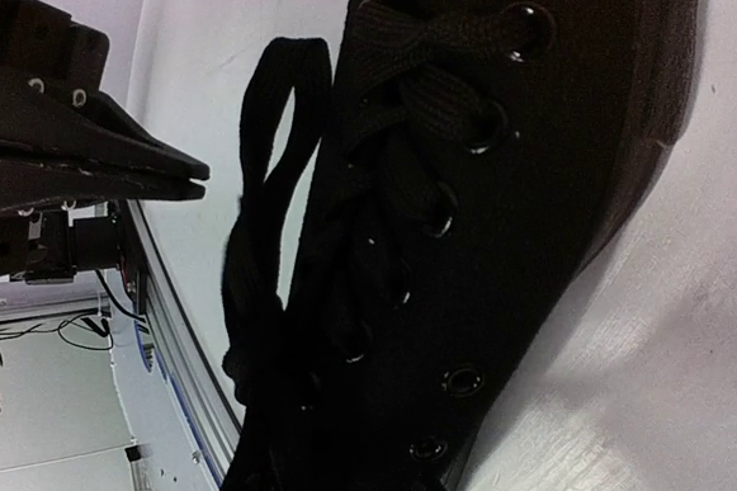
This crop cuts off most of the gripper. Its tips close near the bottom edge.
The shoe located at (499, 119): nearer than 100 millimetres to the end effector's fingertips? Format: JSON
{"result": true}
